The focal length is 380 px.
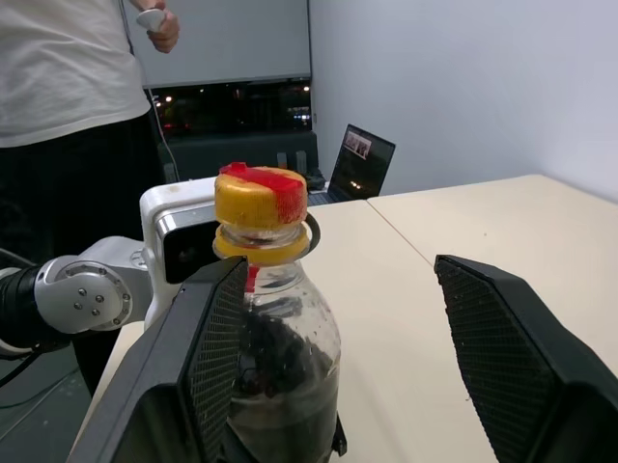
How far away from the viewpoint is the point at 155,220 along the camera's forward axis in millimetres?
157

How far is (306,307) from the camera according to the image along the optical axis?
0.149 metres

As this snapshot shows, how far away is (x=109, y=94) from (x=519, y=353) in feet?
2.817

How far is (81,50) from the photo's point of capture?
0.707 m

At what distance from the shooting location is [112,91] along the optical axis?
0.754 meters

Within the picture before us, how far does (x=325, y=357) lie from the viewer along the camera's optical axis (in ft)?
0.513

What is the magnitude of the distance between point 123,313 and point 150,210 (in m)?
0.126

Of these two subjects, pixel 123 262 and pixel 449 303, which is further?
pixel 123 262

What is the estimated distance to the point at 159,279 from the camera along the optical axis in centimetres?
16.5

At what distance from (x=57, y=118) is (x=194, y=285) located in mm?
789

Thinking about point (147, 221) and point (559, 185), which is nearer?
point (147, 221)

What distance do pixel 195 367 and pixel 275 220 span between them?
0.055 metres

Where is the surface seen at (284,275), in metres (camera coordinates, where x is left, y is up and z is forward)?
(0.007, -0.015, 0.133)

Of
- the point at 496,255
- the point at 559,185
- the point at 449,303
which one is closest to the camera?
the point at 449,303

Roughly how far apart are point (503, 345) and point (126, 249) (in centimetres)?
25.3

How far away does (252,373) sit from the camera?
5.49 inches

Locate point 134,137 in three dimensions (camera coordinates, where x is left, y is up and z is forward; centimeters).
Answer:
(37.4, 20.9, 83.2)

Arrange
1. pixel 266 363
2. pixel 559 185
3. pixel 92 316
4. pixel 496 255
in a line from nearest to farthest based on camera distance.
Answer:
pixel 266 363, pixel 92 316, pixel 496 255, pixel 559 185

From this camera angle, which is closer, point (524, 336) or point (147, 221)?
point (524, 336)

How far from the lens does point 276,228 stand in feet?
0.366

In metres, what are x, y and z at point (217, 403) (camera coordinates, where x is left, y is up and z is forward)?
(0.017, -0.033, 0.074)

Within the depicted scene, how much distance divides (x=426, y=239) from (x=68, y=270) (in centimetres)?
43.5

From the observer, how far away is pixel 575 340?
64mm
